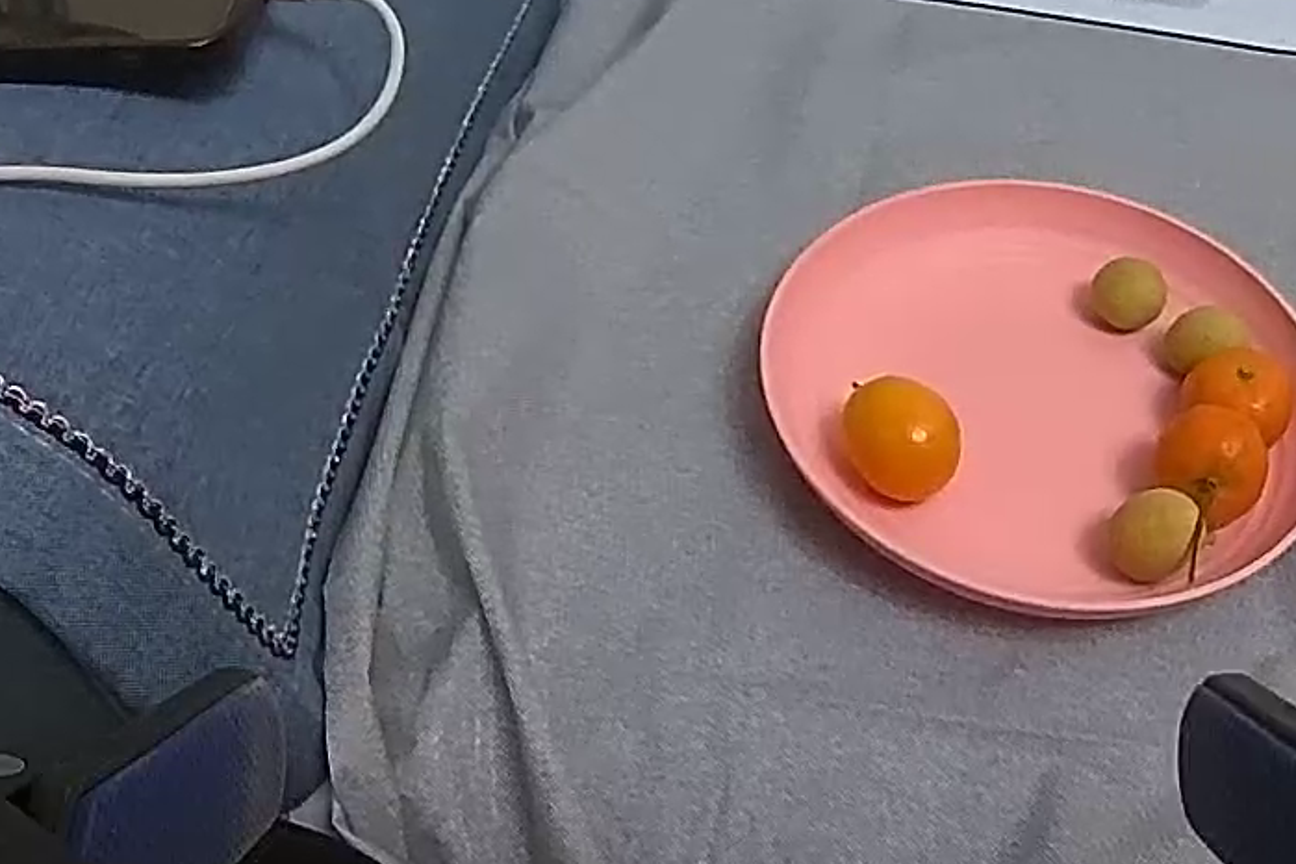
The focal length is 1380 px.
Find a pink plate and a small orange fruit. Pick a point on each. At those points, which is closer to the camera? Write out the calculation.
Pink plate: pixel (957, 288), depth ≈ 50.9 cm
Small orange fruit: pixel (894, 429), depth ≈ 42.7 cm
Depths: 42.7 < 50.9
Answer: small orange fruit
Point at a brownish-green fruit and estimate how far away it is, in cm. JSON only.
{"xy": [1204, 329], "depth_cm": 47.6}
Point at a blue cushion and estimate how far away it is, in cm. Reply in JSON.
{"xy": [112, 395], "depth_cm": 29.9}
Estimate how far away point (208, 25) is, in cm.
34.5
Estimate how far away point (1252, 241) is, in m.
0.55
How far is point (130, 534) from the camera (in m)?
0.29
